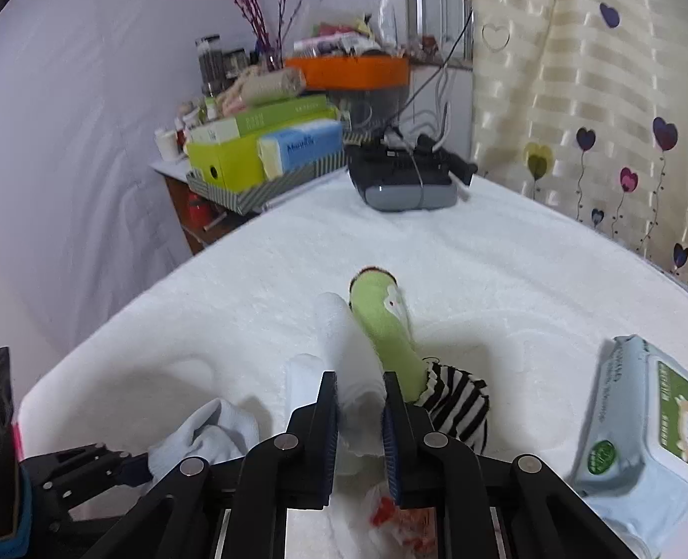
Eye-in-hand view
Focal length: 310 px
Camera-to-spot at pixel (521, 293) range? 268mm
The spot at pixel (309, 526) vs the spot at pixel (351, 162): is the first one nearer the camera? yes
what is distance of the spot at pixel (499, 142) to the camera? 471mm
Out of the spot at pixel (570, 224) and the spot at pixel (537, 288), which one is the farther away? the spot at pixel (570, 224)
